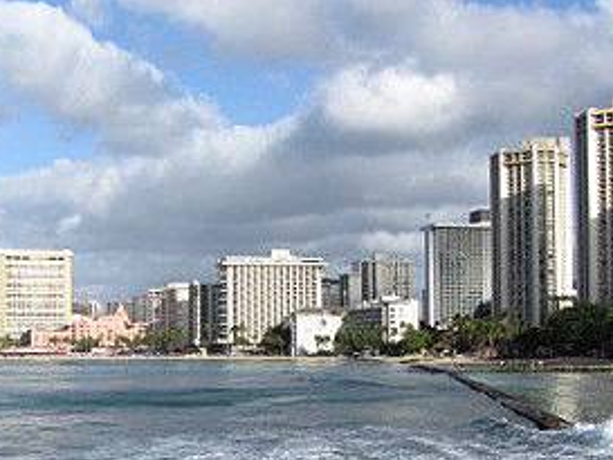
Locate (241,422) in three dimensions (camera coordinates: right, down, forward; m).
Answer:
(-3.71, 11.10, 57.39)

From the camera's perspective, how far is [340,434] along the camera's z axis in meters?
49.7

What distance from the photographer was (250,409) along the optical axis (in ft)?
232

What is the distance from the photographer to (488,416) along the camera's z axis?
62970mm

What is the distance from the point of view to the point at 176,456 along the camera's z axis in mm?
38224

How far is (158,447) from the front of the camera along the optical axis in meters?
42.0

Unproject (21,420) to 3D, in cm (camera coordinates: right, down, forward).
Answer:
(-1697, 1138, 5840)

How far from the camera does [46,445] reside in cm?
4289

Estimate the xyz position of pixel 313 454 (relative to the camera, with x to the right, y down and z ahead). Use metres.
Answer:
(0.28, 8.88, 39.64)

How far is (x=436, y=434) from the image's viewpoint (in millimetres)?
50051

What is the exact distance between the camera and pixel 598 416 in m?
62.3

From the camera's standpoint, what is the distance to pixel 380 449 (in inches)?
1633
